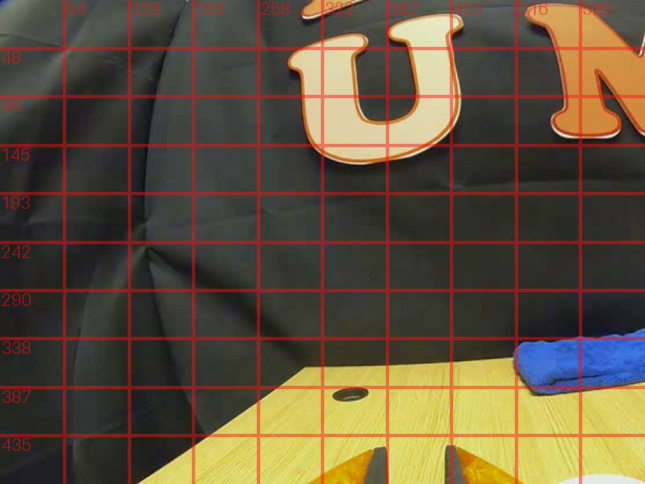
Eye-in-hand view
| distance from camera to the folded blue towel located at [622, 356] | 390 mm |
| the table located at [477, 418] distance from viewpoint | 376 mm |
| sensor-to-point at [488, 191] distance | 546 mm |
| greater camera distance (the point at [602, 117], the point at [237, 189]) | the point at [237, 189] |
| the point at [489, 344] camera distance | 587 mm |
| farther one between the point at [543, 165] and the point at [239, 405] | the point at [239, 405] |
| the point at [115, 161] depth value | 627 mm |
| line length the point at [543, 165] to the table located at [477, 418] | 441 mm |
